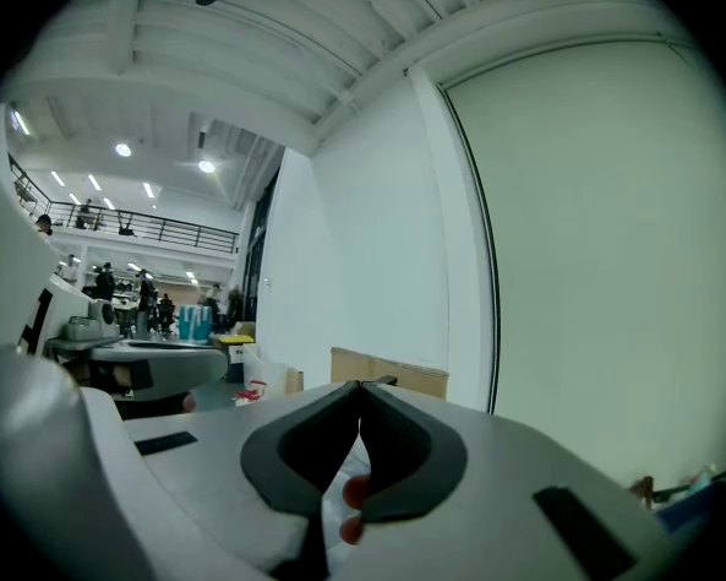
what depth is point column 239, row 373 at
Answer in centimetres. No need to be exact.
approx. 180 centimetres
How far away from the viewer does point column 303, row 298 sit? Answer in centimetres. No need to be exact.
approx. 129 centimetres
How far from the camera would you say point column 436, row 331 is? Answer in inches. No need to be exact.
approx. 23 inches
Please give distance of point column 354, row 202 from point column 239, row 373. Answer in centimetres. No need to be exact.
approx. 216 centimetres
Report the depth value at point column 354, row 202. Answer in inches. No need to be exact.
approx. 39 inches
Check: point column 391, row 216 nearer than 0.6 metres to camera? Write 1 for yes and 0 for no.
0
